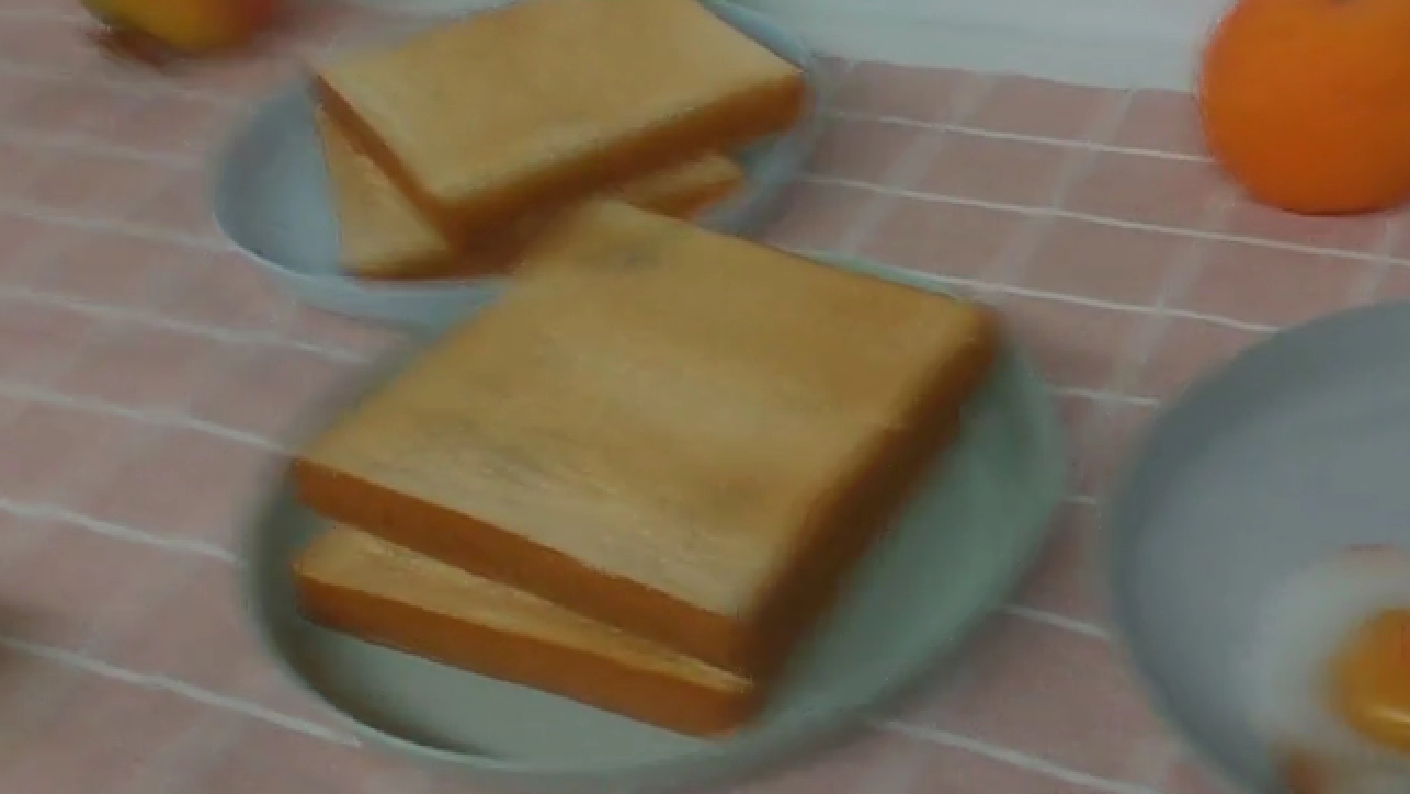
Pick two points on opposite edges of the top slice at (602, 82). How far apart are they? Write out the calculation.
Physical size: about 11.6 cm
Endpoints: (373, 159), (743, 35)
Size in the image = sqrt((743 - 373)^2 + (159 - 35)^2) = 390 px
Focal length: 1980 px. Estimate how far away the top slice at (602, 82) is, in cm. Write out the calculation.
Distance = focal length * physical size / size in the image = 1980 * 11.6 / 390 = 58.9 cm
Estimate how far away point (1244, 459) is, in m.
0.464
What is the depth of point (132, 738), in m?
0.430
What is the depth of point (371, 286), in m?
0.546
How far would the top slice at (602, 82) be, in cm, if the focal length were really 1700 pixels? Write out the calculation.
Distance = focal length * physical size / size in the image = 1700 * 11.6 / 390 = 50.6 cm
